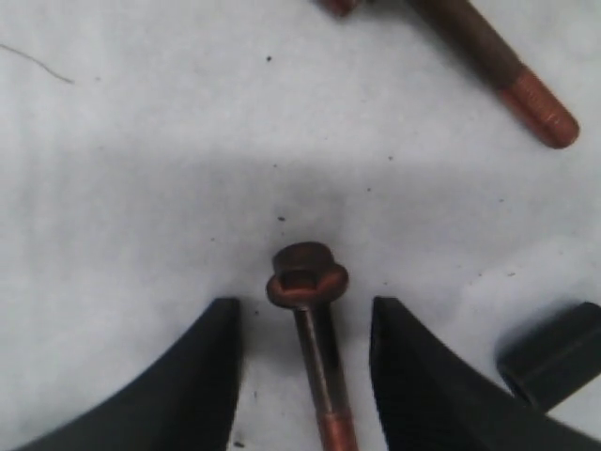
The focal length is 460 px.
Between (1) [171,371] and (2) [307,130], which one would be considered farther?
(2) [307,130]

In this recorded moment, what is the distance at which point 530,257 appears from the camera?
5.34 inches

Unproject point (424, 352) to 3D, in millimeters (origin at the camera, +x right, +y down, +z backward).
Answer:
(23, 28, -88)

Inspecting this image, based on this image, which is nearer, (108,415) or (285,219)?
(108,415)

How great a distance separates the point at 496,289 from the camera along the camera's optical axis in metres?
0.135

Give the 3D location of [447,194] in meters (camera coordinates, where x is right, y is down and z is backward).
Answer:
(0.039, -0.003, -0.125)

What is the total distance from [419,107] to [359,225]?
0.110ft

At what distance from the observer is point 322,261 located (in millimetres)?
113

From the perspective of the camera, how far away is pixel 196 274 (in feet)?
0.375

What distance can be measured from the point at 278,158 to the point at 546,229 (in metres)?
0.081

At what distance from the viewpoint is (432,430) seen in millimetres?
72

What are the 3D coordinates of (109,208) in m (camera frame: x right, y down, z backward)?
(-0.044, 0.001, -0.106)

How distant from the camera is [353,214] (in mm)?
120

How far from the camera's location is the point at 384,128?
0.384ft

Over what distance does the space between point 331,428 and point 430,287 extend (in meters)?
0.046

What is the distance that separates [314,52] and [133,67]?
0.040 metres

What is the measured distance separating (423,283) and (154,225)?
0.074 metres

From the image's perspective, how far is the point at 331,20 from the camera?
108 millimetres

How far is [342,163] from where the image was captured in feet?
0.382

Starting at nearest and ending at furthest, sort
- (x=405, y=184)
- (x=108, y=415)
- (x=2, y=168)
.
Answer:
(x=108, y=415)
(x=2, y=168)
(x=405, y=184)

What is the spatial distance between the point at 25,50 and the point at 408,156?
8.9 cm

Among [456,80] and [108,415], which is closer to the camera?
[108,415]

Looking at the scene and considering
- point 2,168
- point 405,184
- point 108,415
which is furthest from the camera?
point 405,184
